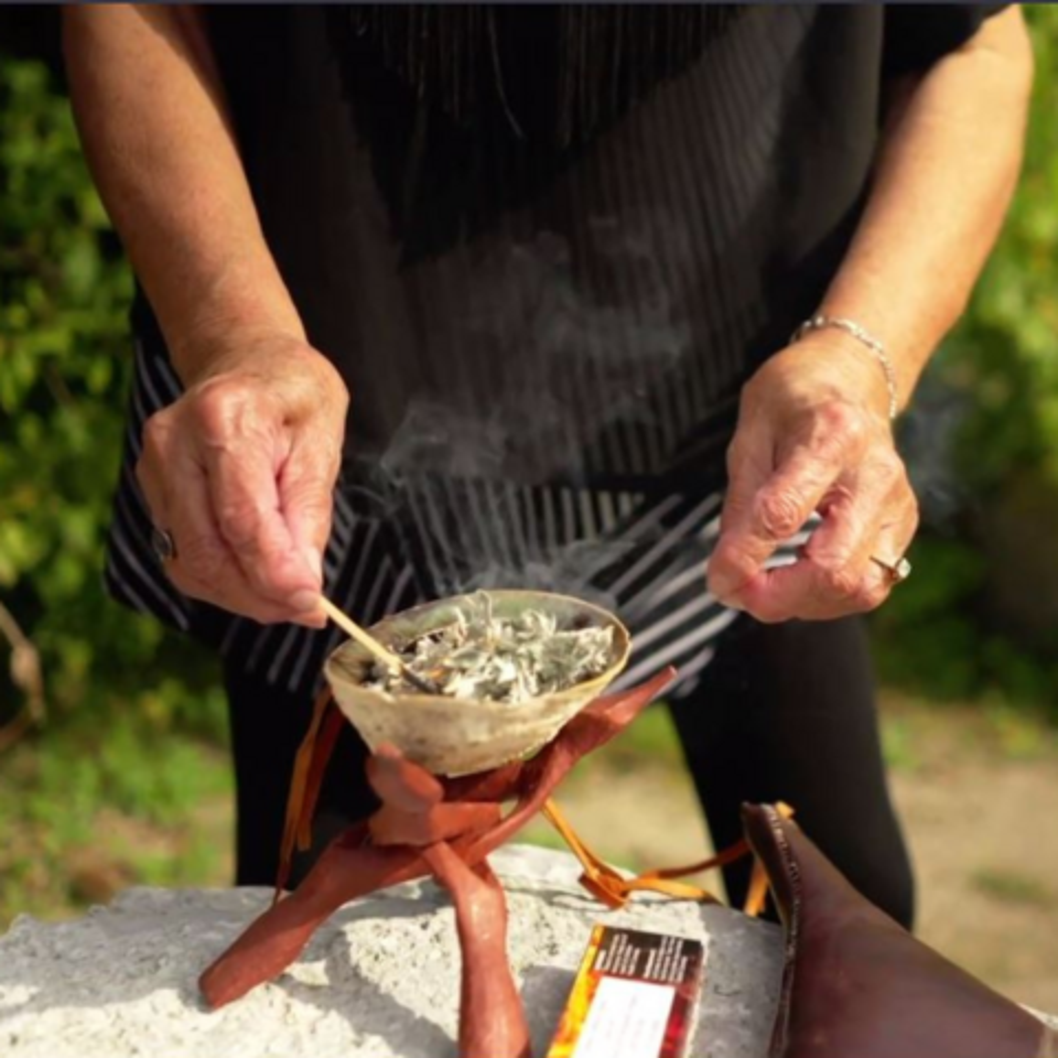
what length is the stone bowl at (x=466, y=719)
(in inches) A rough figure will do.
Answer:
Roughly 5 in.
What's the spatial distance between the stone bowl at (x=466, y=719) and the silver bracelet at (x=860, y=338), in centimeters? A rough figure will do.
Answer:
Roughly 34 cm.
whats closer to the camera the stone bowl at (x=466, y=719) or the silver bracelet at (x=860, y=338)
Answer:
The stone bowl.
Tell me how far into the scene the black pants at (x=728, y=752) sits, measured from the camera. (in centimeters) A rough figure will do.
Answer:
Roughly 135 cm.
